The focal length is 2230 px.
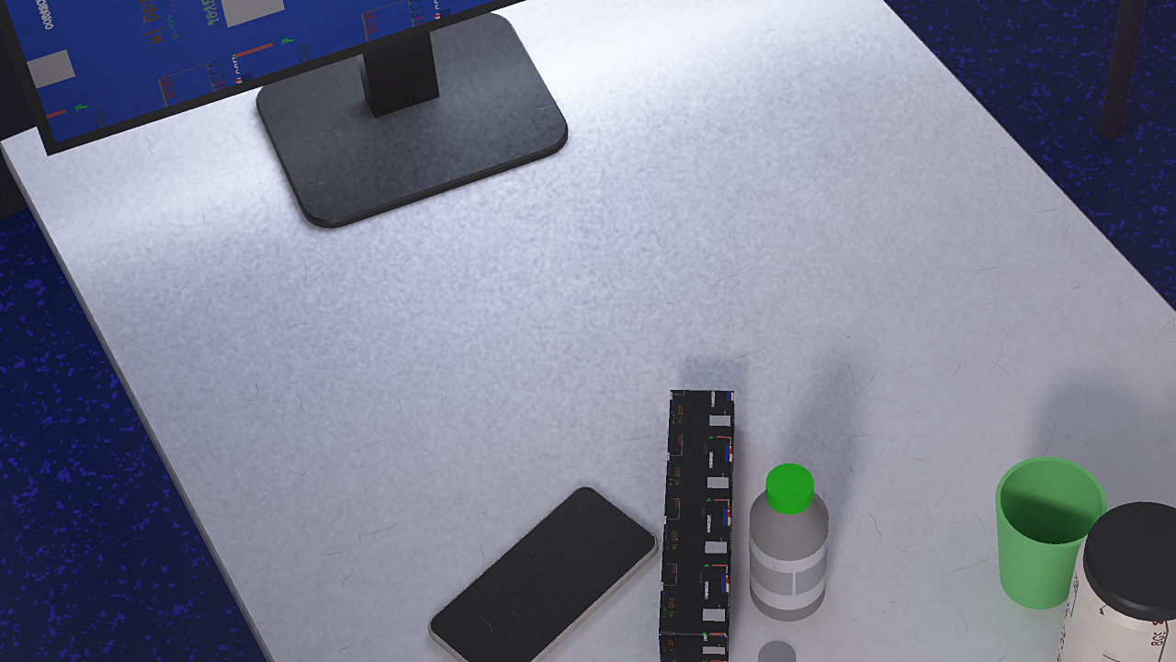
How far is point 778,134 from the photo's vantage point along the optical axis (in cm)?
174.6

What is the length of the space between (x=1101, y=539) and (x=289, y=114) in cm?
76.2

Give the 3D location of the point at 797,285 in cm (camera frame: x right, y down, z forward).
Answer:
(15.6, -3.4, 165.1)

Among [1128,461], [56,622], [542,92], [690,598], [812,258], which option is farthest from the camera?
[56,622]

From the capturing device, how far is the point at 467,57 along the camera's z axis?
71.07 inches

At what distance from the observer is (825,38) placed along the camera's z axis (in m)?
1.809

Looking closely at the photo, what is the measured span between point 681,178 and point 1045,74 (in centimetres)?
120.9

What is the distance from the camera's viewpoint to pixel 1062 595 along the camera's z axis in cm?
145.8

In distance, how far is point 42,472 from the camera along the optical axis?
8.246 feet

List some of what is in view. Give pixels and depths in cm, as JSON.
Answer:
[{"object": "bottle", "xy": [788, 545], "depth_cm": 140.5}, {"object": "phone", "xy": [545, 582], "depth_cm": 149.5}]

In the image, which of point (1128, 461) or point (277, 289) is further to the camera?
point (277, 289)

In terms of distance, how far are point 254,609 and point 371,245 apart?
32.5 centimetres

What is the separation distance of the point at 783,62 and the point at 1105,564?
23.90 inches

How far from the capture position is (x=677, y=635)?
1430 millimetres

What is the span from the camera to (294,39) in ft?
5.452

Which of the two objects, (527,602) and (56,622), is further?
(56,622)

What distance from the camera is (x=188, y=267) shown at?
5.569ft

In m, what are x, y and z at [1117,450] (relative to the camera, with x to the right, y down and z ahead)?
(0.367, 0.083, 1.544)
